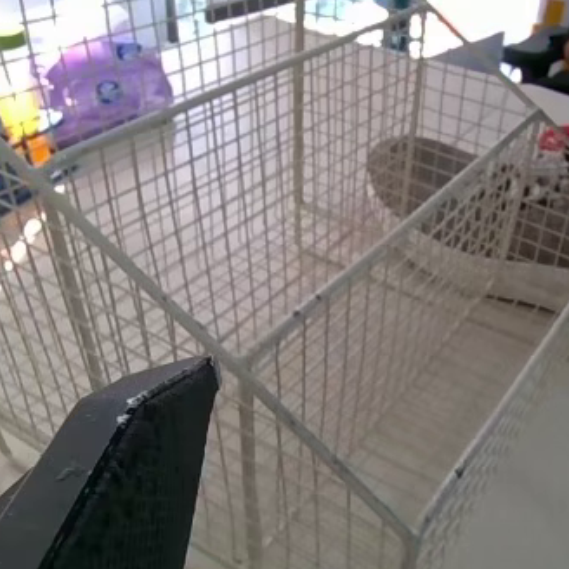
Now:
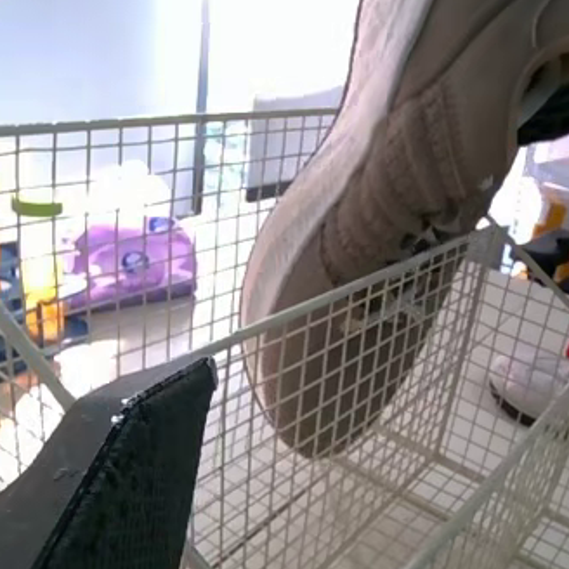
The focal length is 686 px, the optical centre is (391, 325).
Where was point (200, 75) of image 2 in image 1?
out of view
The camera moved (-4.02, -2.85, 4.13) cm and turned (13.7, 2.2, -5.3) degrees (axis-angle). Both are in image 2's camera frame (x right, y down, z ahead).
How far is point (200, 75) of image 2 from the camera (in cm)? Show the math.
Same point in image 1: out of view, so can't triangulate
Depth: about 104.5 cm
